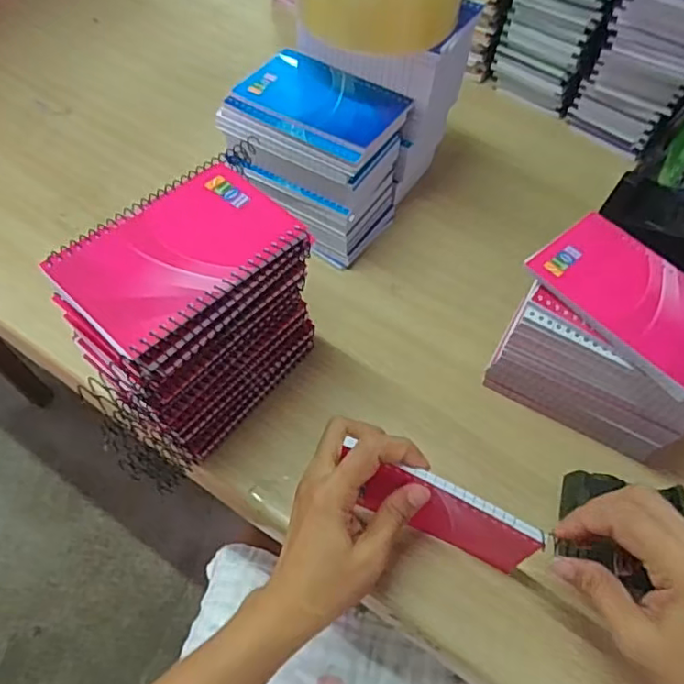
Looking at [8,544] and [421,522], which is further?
[8,544]

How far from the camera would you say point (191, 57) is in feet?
2.413

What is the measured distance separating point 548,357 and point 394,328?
14.6 cm

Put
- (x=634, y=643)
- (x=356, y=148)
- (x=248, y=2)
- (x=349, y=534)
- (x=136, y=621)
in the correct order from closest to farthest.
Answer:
(x=634, y=643) < (x=349, y=534) < (x=356, y=148) < (x=248, y=2) < (x=136, y=621)

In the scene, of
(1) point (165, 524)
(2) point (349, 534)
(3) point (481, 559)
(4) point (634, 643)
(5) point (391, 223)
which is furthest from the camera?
(1) point (165, 524)

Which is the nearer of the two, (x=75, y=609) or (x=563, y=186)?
(x=563, y=186)

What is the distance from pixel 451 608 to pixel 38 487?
1.261 meters

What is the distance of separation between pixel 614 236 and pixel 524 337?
96 millimetres

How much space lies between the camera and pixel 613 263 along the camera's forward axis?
1.331ft

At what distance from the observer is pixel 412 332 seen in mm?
518

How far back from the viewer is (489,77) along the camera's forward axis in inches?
28.12

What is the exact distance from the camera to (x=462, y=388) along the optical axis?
19.09 inches

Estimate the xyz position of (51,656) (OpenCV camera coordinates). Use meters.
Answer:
(-0.585, 0.635, 1.198)

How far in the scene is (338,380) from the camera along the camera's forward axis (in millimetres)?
485

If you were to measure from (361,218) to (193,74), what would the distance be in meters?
0.348

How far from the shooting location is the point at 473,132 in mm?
668

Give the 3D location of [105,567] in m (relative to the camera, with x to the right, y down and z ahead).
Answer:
(-0.505, 0.482, 1.272)

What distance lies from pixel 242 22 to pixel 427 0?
393 mm

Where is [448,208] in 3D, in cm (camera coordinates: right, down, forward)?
(10.8, -13.4, 59.8)

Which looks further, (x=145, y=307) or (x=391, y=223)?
(x=391, y=223)

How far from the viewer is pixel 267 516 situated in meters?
0.425

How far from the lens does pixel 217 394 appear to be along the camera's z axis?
15.98 inches

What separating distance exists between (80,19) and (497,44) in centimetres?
53.5
